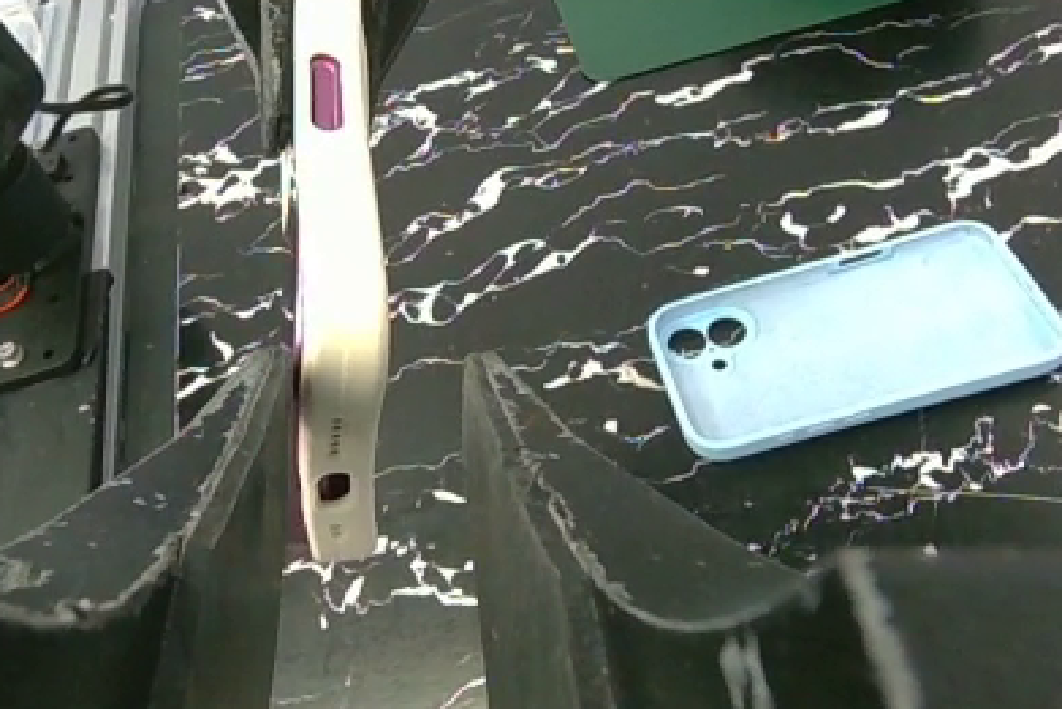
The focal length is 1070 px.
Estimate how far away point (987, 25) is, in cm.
54.1
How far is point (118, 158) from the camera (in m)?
0.670
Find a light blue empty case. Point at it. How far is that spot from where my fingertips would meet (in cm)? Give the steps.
Where the fingertips would meet: at (375, 370), depth ≈ 14.9 cm
Light blue empty case: at (856, 340), depth ≈ 43.6 cm
Forward = object depth - fingertip depth = 43.6 - 14.9 = 28.7 cm
Right of the fingertips ≈ 19.5 cm
Down from the fingertips ≈ 2.6 cm
Distance = sqrt(forward^2 + right^2 + down^2) = sqrt(28.7^2 + 19.5^2 + 2.6^2) = 34.8 cm
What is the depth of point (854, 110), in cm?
52.7
